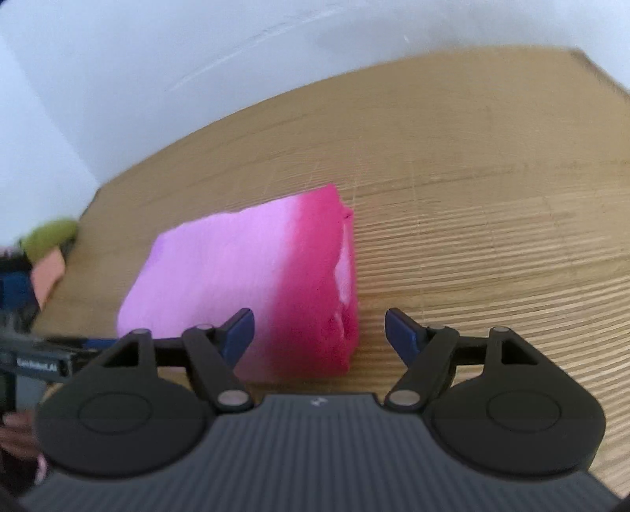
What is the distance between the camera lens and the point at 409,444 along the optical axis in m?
0.048

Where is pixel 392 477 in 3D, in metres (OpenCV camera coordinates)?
(0.013, 0.036, 0.040)

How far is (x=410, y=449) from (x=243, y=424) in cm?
3.4

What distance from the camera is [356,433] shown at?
0.052 meters

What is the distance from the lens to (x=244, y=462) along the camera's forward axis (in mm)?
44

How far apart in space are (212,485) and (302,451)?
1.8cm

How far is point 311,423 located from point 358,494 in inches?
0.78

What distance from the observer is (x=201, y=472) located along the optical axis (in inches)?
1.53

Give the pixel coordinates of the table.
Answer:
(275,144)

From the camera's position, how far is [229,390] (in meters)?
0.064

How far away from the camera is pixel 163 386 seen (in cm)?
6.1

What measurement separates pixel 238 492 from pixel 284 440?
0.016 meters

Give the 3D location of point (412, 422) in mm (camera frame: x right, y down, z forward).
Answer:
(19, 32, 54)

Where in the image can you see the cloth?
[244,284]

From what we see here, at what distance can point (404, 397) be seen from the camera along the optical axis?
0.202 feet

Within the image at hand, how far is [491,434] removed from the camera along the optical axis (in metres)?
0.047
